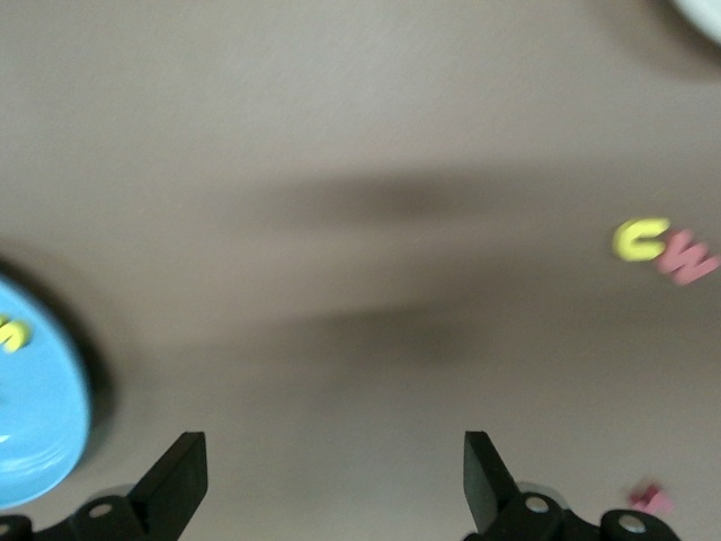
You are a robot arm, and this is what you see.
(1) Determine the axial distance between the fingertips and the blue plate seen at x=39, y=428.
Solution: ~140 mm
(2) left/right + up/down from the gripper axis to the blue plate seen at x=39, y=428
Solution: Left by 221 mm, down by 60 mm
